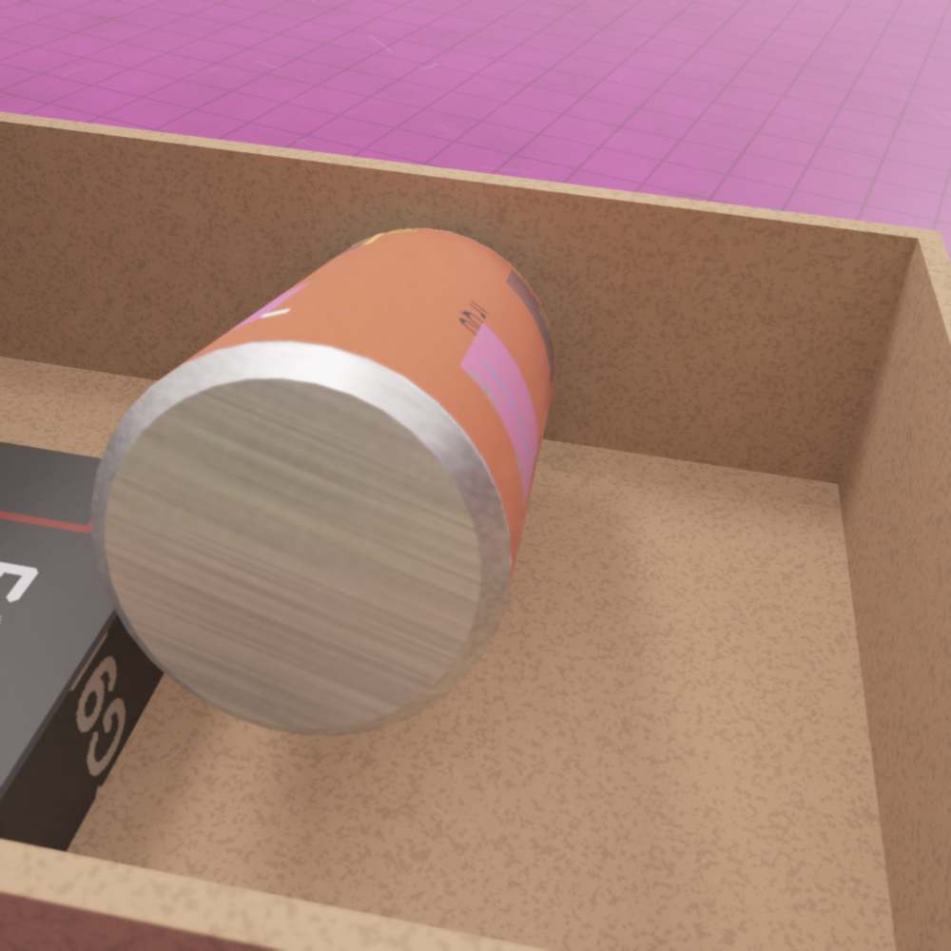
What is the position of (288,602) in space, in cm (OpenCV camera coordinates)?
(-2.8, 1.9, 16.9)

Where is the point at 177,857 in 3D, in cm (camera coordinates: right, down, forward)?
(-5.4, 6.9, 20.0)

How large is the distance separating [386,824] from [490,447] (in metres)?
0.082

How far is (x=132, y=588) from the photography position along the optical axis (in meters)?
0.172

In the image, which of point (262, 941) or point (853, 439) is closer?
point (262, 941)

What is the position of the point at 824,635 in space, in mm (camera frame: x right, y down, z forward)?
(80, 37, 253)

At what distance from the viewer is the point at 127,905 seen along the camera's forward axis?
0.115m

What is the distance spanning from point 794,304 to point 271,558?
159mm

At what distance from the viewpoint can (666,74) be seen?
1.879ft

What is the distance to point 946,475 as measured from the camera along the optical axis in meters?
0.206

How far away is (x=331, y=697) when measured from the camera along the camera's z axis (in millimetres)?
174

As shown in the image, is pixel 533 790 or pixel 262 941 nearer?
pixel 262 941

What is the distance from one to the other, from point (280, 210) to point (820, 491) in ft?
0.521

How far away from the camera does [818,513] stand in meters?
0.289

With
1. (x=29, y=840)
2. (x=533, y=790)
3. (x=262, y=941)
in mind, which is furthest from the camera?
(x=533, y=790)

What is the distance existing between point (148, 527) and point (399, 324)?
0.166ft

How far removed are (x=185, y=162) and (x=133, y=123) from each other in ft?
0.753

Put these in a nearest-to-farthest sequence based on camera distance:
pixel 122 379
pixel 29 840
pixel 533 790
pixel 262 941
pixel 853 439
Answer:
pixel 262 941, pixel 29 840, pixel 533 790, pixel 853 439, pixel 122 379

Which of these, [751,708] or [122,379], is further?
[122,379]

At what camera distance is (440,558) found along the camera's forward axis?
0.536 feet

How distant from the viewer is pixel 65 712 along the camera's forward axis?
0.621 feet

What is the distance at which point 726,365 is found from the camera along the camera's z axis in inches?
11.16

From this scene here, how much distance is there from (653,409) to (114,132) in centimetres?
15.4
